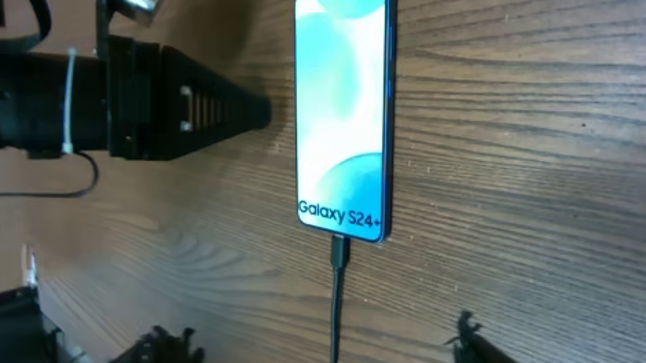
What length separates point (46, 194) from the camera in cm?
70.0

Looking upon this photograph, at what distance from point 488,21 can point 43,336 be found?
3669 mm

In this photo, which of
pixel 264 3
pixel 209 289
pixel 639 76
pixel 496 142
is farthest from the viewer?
pixel 209 289

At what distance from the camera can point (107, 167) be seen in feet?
1.772

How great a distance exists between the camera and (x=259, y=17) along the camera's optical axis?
13.03 inches

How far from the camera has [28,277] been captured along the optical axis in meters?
0.788

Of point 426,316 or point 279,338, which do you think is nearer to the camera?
point 426,316

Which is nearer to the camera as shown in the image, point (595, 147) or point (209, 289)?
point (595, 147)

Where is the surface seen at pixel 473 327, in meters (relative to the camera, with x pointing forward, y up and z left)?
(0.251, -0.083, -0.086)

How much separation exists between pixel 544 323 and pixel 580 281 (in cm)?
3.0

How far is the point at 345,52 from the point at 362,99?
1.21 inches

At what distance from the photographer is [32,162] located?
0.729 m

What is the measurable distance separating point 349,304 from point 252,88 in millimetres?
178

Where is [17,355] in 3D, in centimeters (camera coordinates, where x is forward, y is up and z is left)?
(288.8, -114.5, 201.2)

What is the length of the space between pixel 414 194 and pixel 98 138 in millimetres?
186

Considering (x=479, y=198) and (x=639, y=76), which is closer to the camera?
(x=639, y=76)

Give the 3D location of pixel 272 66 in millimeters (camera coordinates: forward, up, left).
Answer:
(328, 84, 37)

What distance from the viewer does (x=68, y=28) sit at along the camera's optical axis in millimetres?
562

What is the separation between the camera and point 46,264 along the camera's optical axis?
29.80 inches

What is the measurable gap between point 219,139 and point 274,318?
16.3 centimetres

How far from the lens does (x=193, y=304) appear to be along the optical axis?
0.450m

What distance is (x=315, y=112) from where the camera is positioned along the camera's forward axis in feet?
0.972

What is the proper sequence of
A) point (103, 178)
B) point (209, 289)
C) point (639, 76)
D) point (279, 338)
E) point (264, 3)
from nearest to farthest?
point (639, 76)
point (264, 3)
point (279, 338)
point (209, 289)
point (103, 178)
